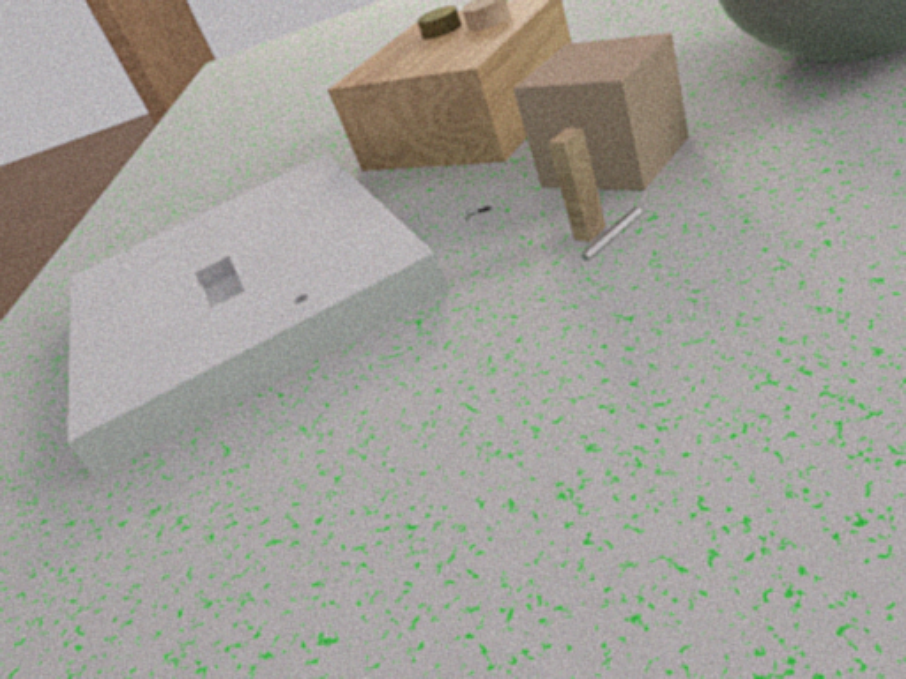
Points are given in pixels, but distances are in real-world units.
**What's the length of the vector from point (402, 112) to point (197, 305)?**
Roughly 193 mm

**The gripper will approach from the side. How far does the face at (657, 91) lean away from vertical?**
Roughly 0°

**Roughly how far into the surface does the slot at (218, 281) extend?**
Roughly 12 mm

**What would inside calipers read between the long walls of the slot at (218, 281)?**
Roughly 23 mm

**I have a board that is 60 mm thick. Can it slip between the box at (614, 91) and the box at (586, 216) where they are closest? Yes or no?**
No

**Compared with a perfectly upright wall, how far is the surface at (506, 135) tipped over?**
Roughly 1°

